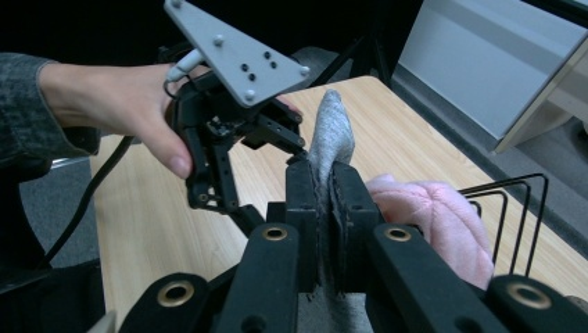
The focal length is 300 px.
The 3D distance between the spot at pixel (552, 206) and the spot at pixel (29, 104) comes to 165.2 cm.
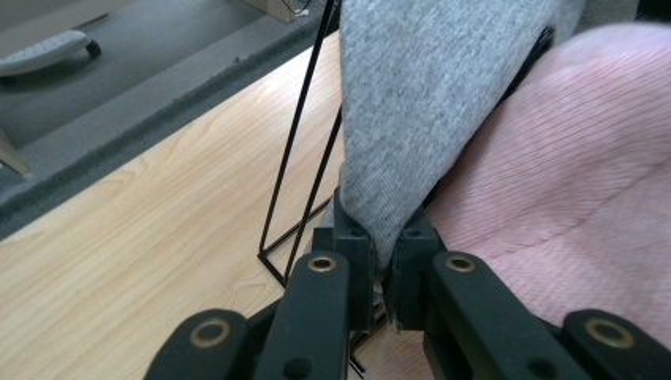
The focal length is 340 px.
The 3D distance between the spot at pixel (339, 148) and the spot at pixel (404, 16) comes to 24.5 cm.
